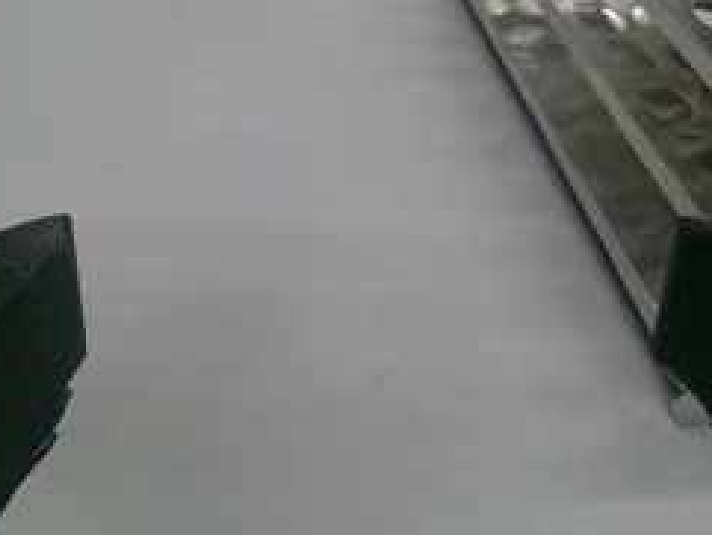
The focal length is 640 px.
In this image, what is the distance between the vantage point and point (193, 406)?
0.520ft

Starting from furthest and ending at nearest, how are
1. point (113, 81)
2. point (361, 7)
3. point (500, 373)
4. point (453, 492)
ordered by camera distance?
point (361, 7) > point (113, 81) > point (500, 373) > point (453, 492)

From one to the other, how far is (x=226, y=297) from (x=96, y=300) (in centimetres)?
3.6

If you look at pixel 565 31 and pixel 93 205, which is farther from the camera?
pixel 565 31

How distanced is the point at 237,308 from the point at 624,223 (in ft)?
0.412

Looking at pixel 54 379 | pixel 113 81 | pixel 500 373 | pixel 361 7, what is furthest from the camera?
pixel 361 7

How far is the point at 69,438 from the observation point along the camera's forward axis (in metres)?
0.147

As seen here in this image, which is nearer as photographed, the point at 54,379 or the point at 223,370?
the point at 54,379

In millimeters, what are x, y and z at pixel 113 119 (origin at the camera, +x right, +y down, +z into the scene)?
(-84, -51, 212)

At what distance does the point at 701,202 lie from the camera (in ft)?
0.600

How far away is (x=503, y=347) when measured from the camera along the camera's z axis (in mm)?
191

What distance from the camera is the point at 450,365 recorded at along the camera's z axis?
18.3cm

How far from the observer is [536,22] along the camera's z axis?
26.2 cm

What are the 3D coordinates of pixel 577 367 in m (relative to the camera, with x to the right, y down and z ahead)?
(0.063, 0.029, 0.192)

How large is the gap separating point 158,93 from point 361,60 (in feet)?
0.281

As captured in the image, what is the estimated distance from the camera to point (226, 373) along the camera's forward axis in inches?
6.55

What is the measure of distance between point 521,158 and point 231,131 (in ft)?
0.355

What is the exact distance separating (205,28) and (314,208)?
0.104 metres

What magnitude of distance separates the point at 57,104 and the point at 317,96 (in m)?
0.094

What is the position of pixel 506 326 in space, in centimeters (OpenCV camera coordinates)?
(4.4, 1.7, 19.5)

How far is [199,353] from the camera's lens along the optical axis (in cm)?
16.8

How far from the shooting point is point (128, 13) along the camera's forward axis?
249 millimetres

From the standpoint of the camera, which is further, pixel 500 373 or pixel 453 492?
pixel 500 373
